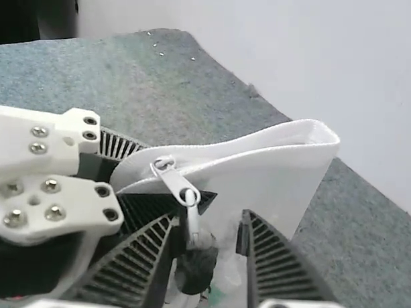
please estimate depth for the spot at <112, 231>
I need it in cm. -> 12 centimeters.
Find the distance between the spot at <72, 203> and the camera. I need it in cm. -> Estimated at 11 centimeters.
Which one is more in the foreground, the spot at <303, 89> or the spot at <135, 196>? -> The spot at <135, 196> is closest.
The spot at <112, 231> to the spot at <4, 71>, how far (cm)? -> Roughly 50 centimeters.
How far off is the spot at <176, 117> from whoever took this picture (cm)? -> That's 51 centimeters.
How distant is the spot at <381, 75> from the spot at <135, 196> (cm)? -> Just about 44 centimeters.
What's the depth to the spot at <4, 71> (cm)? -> It's 49 centimeters away.
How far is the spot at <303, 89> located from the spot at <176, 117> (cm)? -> Best guess: 24 centimeters.
